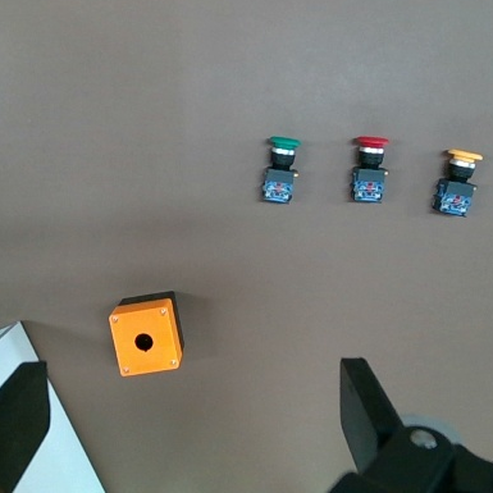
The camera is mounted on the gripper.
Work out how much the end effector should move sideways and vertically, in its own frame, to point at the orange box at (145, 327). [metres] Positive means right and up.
(-0.083, -0.155)
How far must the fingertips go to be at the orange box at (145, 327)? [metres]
0.449
